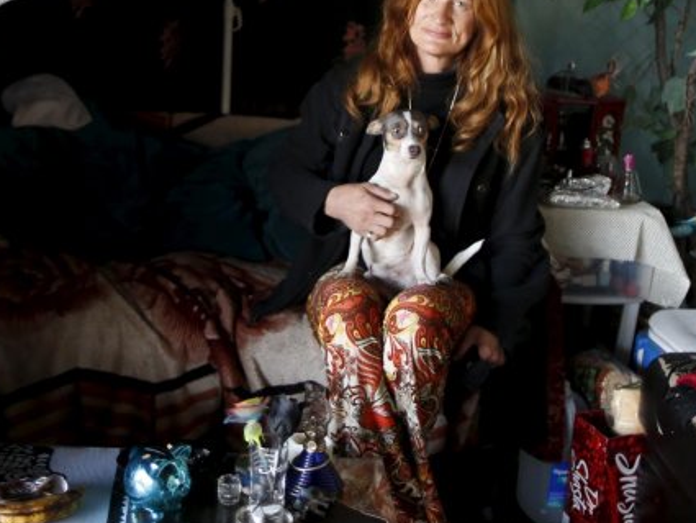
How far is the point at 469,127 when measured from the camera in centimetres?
215

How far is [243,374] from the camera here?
2299 millimetres

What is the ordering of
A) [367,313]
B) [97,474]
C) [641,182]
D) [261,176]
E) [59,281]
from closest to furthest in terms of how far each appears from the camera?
[97,474] < [367,313] < [59,281] < [261,176] < [641,182]

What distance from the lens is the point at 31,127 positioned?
2825 millimetres

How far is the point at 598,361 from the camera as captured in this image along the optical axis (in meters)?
2.50

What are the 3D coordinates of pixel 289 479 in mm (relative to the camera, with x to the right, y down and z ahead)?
(-105, 372, 1680)

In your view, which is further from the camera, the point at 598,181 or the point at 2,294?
the point at 598,181

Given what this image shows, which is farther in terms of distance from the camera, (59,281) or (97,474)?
(59,281)

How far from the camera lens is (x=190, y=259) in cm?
259

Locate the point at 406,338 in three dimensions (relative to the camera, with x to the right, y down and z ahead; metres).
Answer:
(0.11, 0.15, 1.97)

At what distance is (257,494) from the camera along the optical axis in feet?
5.32

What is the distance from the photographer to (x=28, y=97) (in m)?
2.97

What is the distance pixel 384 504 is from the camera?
1.74 metres

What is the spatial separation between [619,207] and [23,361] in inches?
62.2

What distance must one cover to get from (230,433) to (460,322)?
2.07ft

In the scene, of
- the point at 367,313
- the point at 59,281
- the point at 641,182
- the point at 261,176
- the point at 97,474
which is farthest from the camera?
the point at 641,182

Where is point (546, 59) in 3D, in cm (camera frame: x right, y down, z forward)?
(71, -73, 351)

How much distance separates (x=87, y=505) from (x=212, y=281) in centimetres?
93

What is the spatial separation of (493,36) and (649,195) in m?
1.63

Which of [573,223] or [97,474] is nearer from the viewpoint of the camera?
[97,474]

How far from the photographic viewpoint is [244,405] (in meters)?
2.02

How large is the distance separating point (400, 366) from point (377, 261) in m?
0.27

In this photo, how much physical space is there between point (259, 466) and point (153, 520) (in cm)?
19
